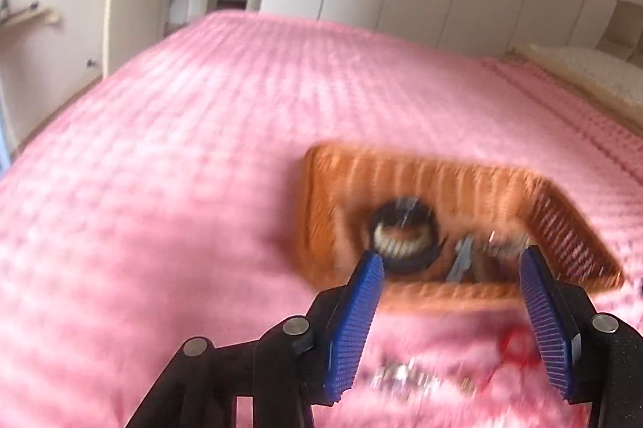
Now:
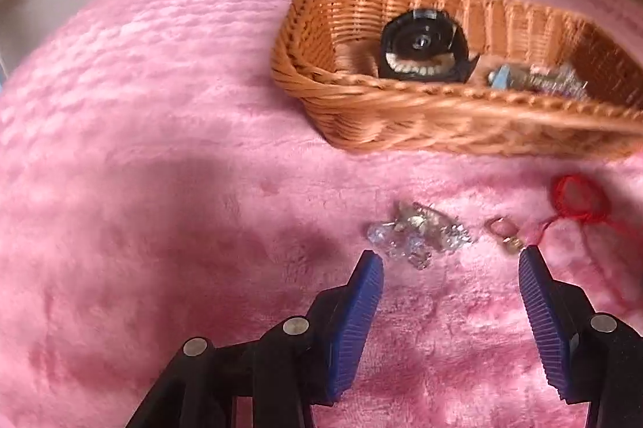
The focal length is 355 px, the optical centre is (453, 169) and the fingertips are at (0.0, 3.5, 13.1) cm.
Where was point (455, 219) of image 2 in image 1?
[427, 367]
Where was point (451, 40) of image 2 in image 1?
[426, 221]
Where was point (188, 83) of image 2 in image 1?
[210, 234]
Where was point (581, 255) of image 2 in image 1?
[518, 391]
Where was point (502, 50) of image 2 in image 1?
[469, 210]
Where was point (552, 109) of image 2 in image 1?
[500, 296]
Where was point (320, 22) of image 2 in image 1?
[322, 200]
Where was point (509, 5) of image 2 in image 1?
[477, 172]
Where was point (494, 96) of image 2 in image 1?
[457, 293]
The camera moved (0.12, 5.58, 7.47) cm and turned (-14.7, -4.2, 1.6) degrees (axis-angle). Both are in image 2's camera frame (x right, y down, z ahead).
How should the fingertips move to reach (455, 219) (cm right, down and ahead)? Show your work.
Match in image 1: (427, 367)
Lens distortion: too large to triangulate
Estimated depth ≈ 17.9 cm
Right of the camera = (x − centre x) × depth / focal length = (455 − 453) × 17.9 / 355 = 0.1 cm
Down from the camera = (y − centre y) × depth / focal length = (219 − 169) × 17.9 / 355 = 2.5 cm
Offset = (right, down, depth) − fingertips = (0.1, 2.5, 17.9) − (0.0, 3.5, 13.1) = (0.1, -1.0, 4.8) cm
Between the fingers? no
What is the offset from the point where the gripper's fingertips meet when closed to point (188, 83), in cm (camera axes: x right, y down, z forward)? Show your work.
Match in image 1: (210, 234)
Lens distortion: too large to triangulate
Estimated depth ≈ 19.5 cm
Right of the camera ≈ -18.8 cm
Down from the camera ≈ -6.2 cm
Offset = (right, down, depth) − fingertips = (-18.8, -6.2, 19.5) − (0.0, 3.5, 13.1) = (-18.8, -9.7, 6.4) cm
Between the fingers? no
